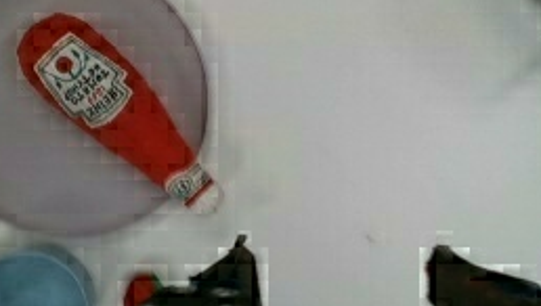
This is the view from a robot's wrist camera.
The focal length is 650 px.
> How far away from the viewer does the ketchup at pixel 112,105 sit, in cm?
52.8
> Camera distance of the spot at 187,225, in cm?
57.6
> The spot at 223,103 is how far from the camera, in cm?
57.8
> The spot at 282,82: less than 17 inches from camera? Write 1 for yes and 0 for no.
0
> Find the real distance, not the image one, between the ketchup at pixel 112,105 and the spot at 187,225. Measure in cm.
12.8
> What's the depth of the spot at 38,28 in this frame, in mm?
534
